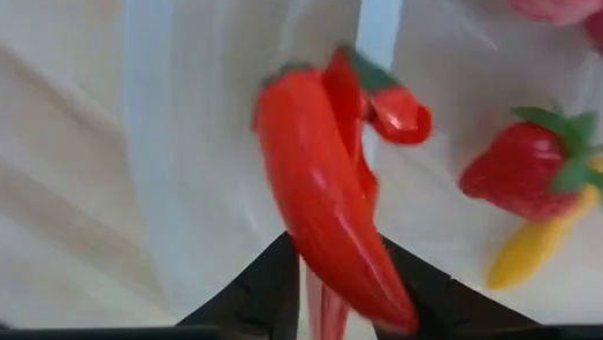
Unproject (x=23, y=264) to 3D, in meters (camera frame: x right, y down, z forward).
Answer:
(-0.130, 0.044, 0.172)

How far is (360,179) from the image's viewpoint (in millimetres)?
84

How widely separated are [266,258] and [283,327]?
0.83 inches

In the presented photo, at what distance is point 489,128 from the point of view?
13.2 centimetres

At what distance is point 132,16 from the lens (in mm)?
123

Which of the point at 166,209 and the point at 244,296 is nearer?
the point at 244,296

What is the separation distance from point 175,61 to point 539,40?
0.393ft

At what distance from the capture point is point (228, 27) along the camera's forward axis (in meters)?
0.123

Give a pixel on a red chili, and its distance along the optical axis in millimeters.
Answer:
(329, 220), 76 millimeters

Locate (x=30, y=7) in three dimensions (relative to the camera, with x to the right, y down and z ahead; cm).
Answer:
(-8.8, -5.3, 12.3)

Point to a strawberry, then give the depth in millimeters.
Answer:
(525, 173), 112 millimeters

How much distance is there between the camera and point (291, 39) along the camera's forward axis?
12.3 cm

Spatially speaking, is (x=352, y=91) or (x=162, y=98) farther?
(x=162, y=98)

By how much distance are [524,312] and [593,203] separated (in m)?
0.059

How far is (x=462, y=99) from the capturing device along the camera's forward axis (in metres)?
0.128

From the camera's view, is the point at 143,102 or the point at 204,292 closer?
the point at 143,102

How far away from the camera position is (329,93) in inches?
3.51

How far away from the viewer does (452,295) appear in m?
0.066

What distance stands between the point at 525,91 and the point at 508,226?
5.4cm
